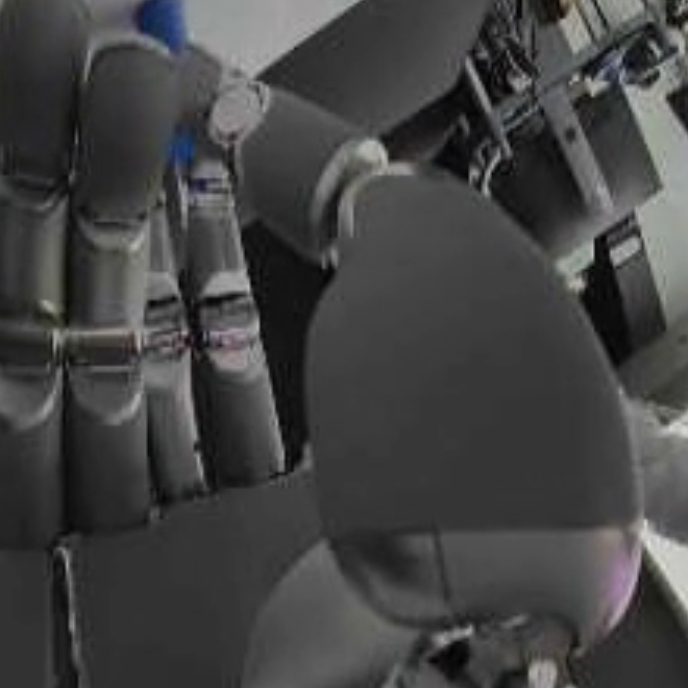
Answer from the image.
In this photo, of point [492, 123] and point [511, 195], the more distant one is point [511, 195].
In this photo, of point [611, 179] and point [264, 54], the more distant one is point [611, 179].
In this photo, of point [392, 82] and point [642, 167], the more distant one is point [642, 167].
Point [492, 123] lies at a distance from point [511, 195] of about 23.7 centimeters.
